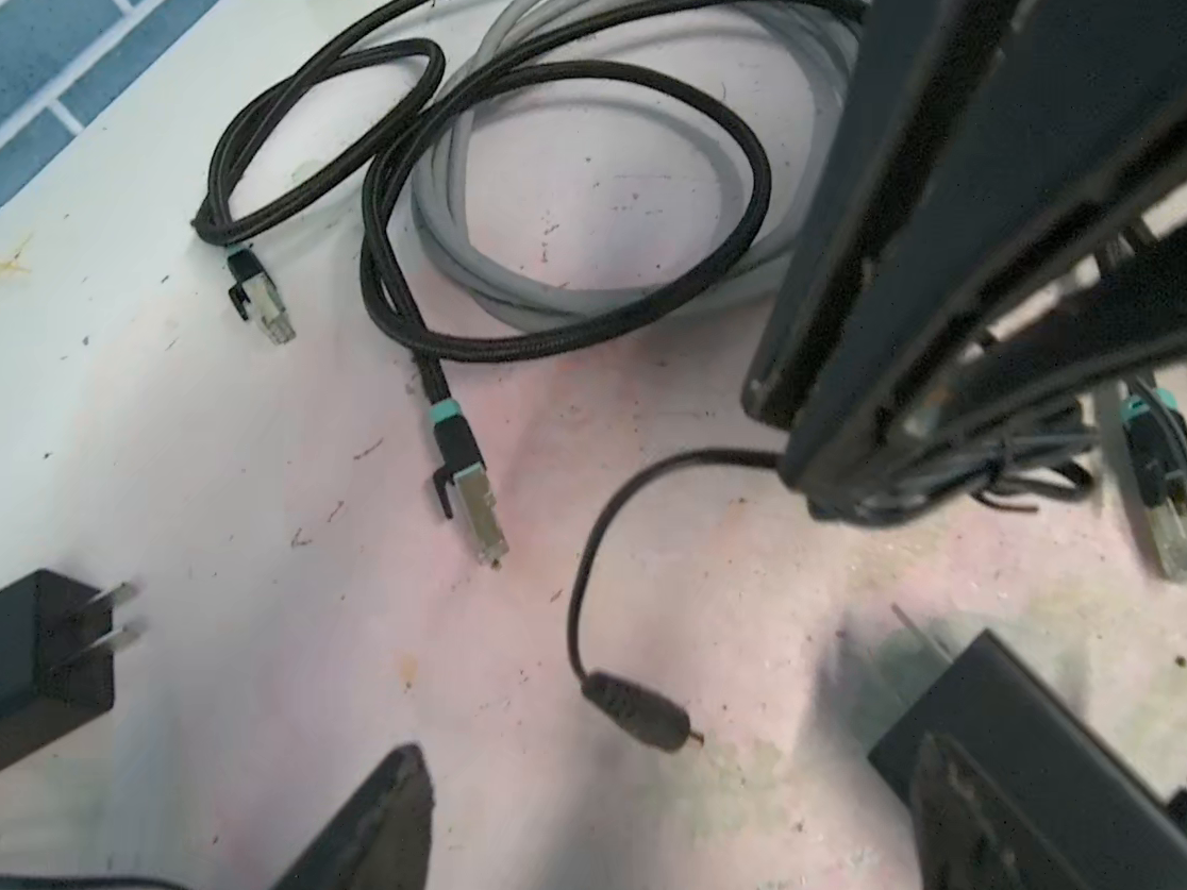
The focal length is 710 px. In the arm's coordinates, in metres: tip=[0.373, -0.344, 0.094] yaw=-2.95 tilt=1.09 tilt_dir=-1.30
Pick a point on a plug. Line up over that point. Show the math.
Plug: pixel (1, 677)
Spot straight below the gripper: (715, 826)
Offset right in the picture ≈ -0.176 m
Offset up in the picture ≈ 0.032 m
Picture right, in the arm's axes = (cos(yaw), sin(yaw)) = (cos(-2.95), sin(-2.95)) = (-0.982, -0.190)
Picture up, in the arm's axes = (-sin(yaw), cos(yaw)) = (0.190, -0.982)
Move = offset right × picture right + offset up × picture up = -0.176 × (-0.982, -0.190) + 0.032 × (0.190, -0.982) = (0.179, 0.002) m
Goal = tip + move = (0.373, -0.344) + (0.179, 0.002) = (0.552, -0.342) m
Distance to move = √(0.179² + 0.002²) = 0.179 m
Lined up to begin with (within 0.02 m)? 0.179 ≥ 0.02, so no
